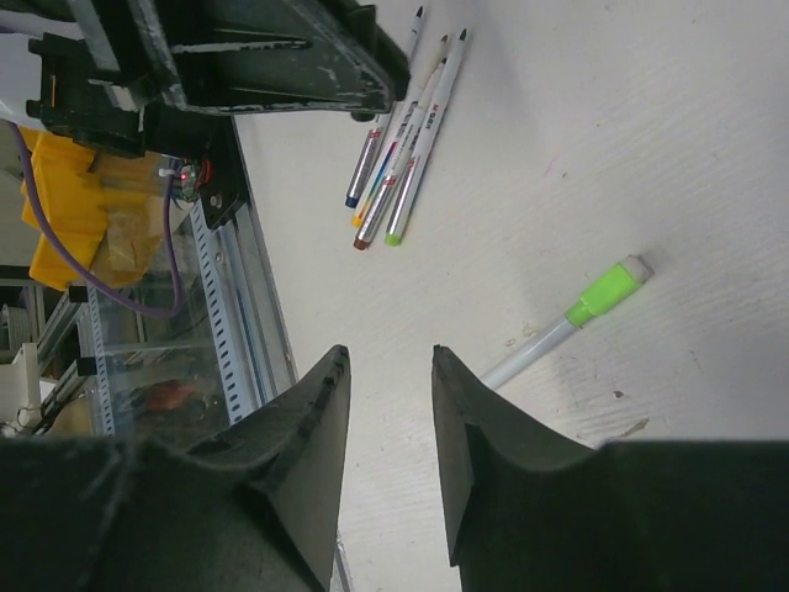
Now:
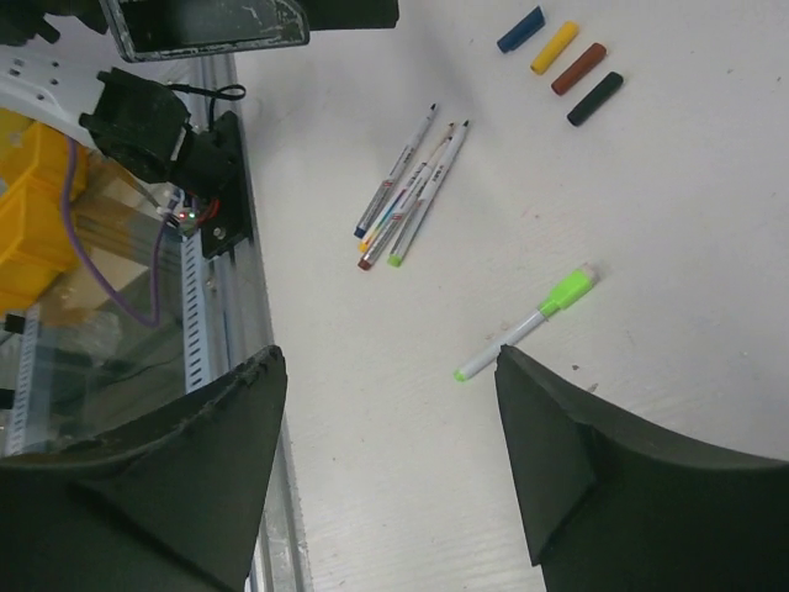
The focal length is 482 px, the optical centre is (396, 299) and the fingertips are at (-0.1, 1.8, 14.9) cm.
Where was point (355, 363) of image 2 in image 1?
[365, 361]
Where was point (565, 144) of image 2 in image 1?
[603, 55]
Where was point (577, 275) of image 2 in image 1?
[618, 272]
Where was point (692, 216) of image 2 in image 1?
out of view
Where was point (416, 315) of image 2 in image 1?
[423, 308]
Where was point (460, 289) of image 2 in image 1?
[472, 277]
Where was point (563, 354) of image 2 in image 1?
[602, 375]
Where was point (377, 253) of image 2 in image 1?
[373, 229]
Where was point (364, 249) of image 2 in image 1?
[358, 224]
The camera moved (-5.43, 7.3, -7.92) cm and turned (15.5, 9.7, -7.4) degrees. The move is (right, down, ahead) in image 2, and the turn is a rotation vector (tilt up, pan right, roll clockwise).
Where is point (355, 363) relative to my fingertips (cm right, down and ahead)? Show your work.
Match in image 1: (365, 361)
Lens distortion: small
Without the rotation = (365, 361) rotated by (-15.5, -9.7, 7.4) degrees = (258, 495)
Parallax in y = 495 - 363 = 132 px
Pixels from centre = 495 - 299 = 196 px
Depth = (focal length * move down - pixels from centre * move ahead) / parallax = (482 * 7.3 - 196 * (-7.92)) / 132 = (3518.6 - (-1552.32)) / 132 = 5070.92 / 132 = 38.4 cm
Right of the camera = (x - centre x) * depth / focal length = (355 - 396) * 38.4 / 482 = -3.3 cm
Down from the camera = (y - centre y) * depth / focal length = (363 - 299) * 38.4 / 482 = 5.1 cm
From the fingertips = (right, down, depth) - fingertips = (-3.3, 5.1, 38.4) - (-0.1, 1.8, 14.9) = (-3.2, 3.3, 23.5) cm
Would the fingertips close on that exact spot? no
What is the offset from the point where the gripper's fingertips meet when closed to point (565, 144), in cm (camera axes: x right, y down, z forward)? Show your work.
Match in image 1: (603, 55)
Lens distortion: small
Without the rotation = (603, 55) rotated by (-15.5, -9.7, 7.4) degrees = (517, 230)
Parallax in y = 230 - 144 = 86 px
Pixels from centre = 230 - 299 = -69 px
Depth = (focal length * move down - pixels from centre * move ahead) / parallax = (482 * 7.3 - (-69) * (-7.92)) / 86 = (3518.6 - 546.48) / 86 = 2972.12 / 86 = 34.6 cm
Right of the camera = (x - centre x) * depth / focal length = (565 - 396) * 34.6 / 482 = 12.1 cm
Down from the camera = (y - centre y) * depth / focal length = (144 - 299) * 34.6 / 482 = -11.1 cm
From the fingertips = (right, down, depth) - fingertips = (12.1, -11.1, 34.6) - (-0.1, 1.8, 14.9) = (12.2, -12.9, 19.7) cm
Would the fingertips close on that exact spot? no
